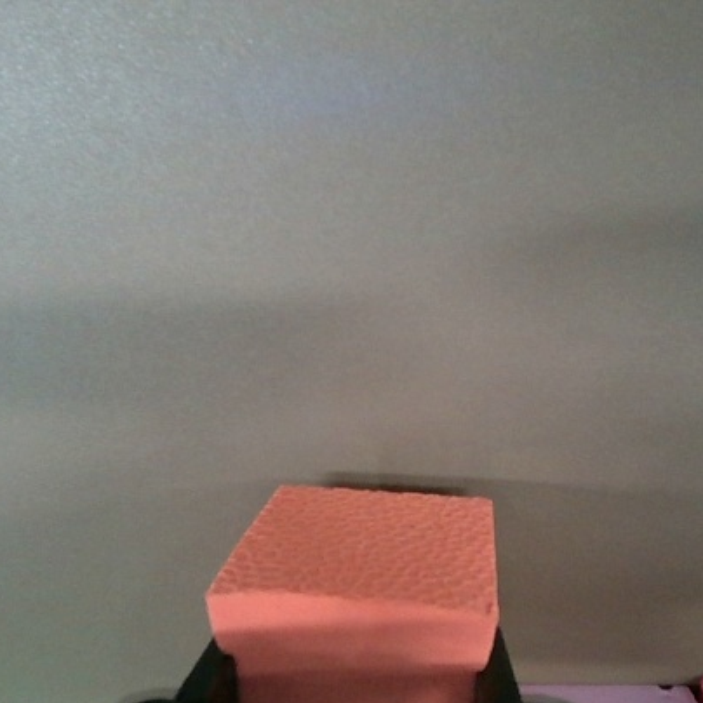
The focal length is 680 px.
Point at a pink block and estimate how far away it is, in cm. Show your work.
Position in the image: (352, 604)
Opposite edges: (237, 661), (484, 661)
Size in the image = 484 - 237 = 247 px
Physical size ≈ 5.0 cm
Depth = focal length * physical size / size in the image = 680 * 5.0 / 247 = 13.8 cm
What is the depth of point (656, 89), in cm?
15.8
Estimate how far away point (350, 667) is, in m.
0.133
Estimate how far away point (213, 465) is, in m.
0.200
